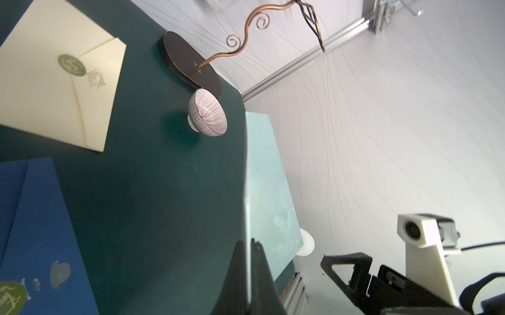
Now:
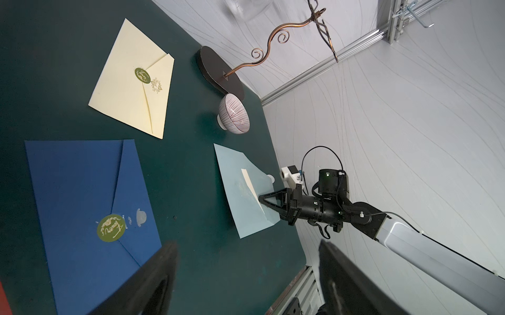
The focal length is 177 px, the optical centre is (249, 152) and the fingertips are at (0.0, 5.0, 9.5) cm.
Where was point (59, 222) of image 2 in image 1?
out of view
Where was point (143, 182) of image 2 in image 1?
[66, 218]
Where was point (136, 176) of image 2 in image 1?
[53, 210]
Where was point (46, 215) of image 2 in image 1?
out of view
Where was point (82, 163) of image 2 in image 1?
out of view
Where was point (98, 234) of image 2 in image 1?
out of view
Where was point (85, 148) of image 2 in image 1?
out of view
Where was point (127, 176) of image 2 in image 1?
[34, 215]
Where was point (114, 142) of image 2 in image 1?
[11, 165]
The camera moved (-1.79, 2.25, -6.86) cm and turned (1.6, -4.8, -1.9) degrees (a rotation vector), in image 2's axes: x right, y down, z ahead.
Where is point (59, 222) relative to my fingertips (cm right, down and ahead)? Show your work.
In image 1: out of view, so can't triangulate
Estimated depth ≈ 18.3 cm
Right of the camera ≈ -19.8 cm
Down from the camera ≈ 6.9 cm
From the fingertips = (right, down, depth) − fingertips = (-19.8, 6.9, 18.3) − (0.0, 5.0, 9.5) = (-19.8, 1.9, 8.8) cm
Between the fingers? no
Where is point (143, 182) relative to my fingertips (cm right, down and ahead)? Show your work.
In image 1: (66, 218)
Lens distortion: small
Corrected for the turn = (66, 218) rotated by (-1.6, 4.8, 1.9) degrees = (91, 213)
Shift in x = 91 − 143 = -52 px
Pixels from centre = 91 − 249 = -158 px
Depth = (focal length × move right − pixels from centre × move ahead) ÷ shift = (177 × (-1.79) − (-158) × (-6.86)) ÷ (-52) = (-316.83 − 1083.88) ÷ (-52) = -1400.71 ÷ (-52) = 26.9 cm
Right of the camera ≈ -16.2 cm
Down from the camera ≈ 4.3 cm
From the fingertips = (right, down, depth) − fingertips = (-16.2, 4.3, 26.9) − (0.0, 5.0, 9.5) = (-16.2, -0.7, 17.4) cm
Between the fingers? no
